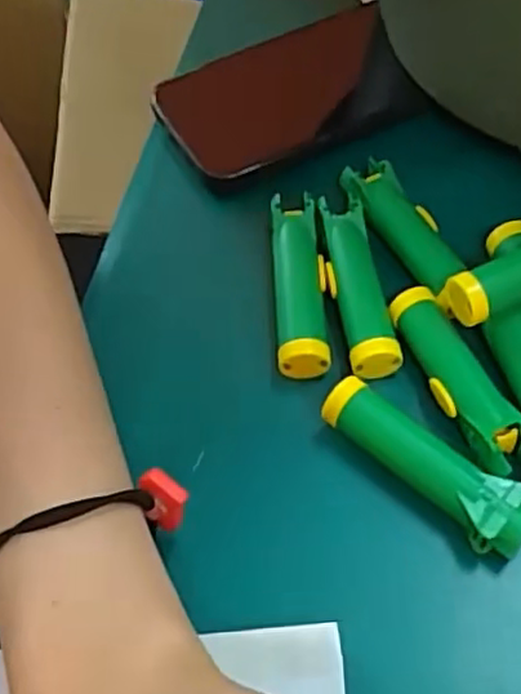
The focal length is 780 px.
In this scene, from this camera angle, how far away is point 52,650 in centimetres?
21.0

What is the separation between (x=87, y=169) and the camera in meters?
0.784

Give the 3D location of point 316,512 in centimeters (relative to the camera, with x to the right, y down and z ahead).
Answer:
(2.2, 6.2, 29.2)

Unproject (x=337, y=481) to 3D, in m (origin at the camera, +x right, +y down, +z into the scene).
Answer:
(0.029, 0.050, 0.288)

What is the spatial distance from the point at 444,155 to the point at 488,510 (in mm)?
187

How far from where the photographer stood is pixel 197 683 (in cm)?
20.5

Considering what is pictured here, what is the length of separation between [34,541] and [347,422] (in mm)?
111

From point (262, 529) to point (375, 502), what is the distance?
0.048 metres

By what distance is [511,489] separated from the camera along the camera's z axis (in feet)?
0.818

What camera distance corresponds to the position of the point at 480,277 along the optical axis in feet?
0.916

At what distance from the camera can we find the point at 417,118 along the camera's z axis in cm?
36.7

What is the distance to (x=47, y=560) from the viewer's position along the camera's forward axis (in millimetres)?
224

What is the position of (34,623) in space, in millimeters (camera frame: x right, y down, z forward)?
(-60, 74, 215)

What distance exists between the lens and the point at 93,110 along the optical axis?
29.76 inches

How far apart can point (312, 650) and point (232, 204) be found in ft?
0.642

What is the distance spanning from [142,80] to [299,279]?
19.17 inches

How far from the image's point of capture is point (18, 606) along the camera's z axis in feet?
0.717

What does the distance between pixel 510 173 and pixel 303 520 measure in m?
0.188
